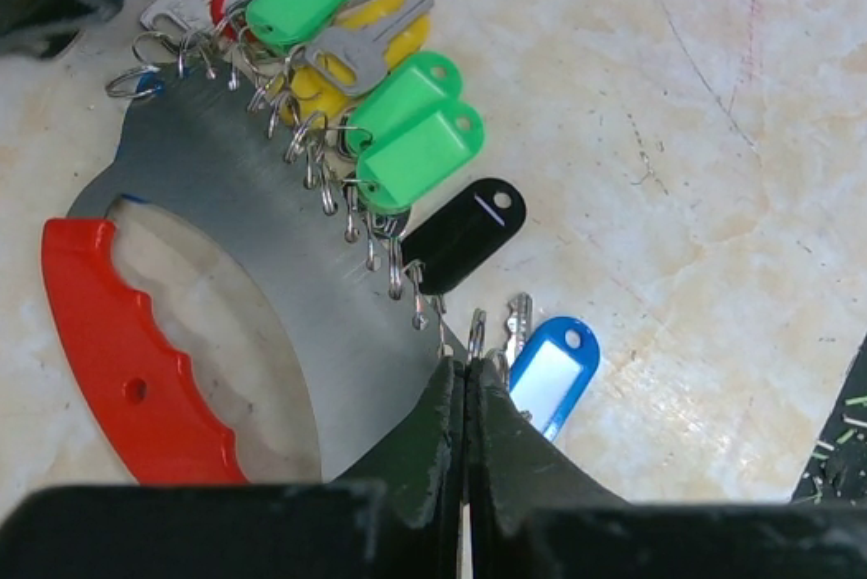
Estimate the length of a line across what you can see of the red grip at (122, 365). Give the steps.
Actual size ≈ 2.6 cm
Edge pixels: (81, 389), (167, 340)
Apparent size = √((167 - 81)² + (389 - 340)²) = 99 px
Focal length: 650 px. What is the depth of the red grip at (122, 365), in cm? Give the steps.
Depth = focal length · actual size / apparent size = 650 · 2.6 / 99 = 17.1 cm
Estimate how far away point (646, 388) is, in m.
0.200
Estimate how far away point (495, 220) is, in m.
0.205
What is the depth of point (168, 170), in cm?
19.3
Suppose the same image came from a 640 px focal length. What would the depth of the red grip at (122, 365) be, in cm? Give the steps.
Depth = focal length · actual size / apparent size = 640 · 2.6 / 99 = 16.8 cm
